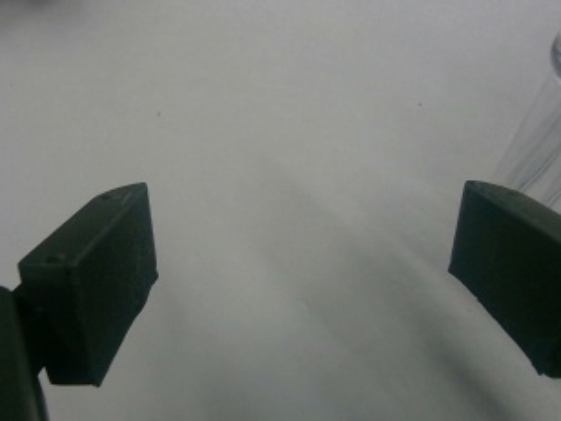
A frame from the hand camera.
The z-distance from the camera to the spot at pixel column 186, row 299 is 13.7 cm.
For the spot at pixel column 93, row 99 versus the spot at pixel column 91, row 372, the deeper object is the spot at pixel column 93, row 99.
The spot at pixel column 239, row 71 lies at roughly 17.4 cm from the camera.
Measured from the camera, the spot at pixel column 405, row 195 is 13.4 cm away.
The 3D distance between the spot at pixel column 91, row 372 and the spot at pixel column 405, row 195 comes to 10.5 cm.
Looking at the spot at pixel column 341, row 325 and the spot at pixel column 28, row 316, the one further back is the spot at pixel column 341, row 325.
